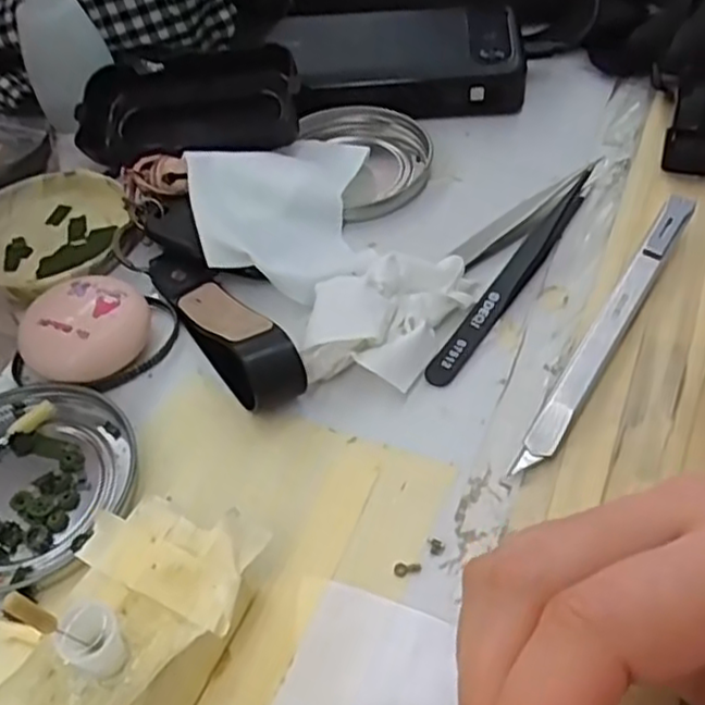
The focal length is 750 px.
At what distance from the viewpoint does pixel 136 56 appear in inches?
15.88

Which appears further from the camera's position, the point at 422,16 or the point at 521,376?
the point at 422,16

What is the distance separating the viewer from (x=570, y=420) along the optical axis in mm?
249

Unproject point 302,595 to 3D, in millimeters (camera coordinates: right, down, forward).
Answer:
(-15, 74, 227)

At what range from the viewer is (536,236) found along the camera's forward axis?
1.034 ft

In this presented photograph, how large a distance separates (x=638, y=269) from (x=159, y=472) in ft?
0.630

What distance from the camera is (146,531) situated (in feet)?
0.687

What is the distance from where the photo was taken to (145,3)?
38.6cm

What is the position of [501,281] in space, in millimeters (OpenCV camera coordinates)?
(60, -29, 300)

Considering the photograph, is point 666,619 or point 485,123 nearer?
point 666,619

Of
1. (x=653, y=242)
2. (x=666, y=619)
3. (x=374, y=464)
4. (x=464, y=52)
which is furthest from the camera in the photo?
(x=464, y=52)

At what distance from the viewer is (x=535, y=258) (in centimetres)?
31.0

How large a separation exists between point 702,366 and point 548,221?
0.091 metres

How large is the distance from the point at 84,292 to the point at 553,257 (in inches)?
7.48

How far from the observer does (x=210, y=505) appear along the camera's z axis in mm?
250

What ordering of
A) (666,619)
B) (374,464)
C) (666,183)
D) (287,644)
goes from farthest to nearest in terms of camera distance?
(666,183) > (374,464) > (287,644) > (666,619)

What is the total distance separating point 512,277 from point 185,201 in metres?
0.144

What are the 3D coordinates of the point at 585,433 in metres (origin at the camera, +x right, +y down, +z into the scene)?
(0.078, 0.027, 0.250)

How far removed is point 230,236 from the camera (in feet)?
0.997

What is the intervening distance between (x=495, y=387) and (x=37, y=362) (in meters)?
0.170

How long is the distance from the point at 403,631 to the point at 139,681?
0.246 ft

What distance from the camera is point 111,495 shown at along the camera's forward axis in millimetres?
255

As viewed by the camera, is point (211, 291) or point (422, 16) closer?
point (211, 291)
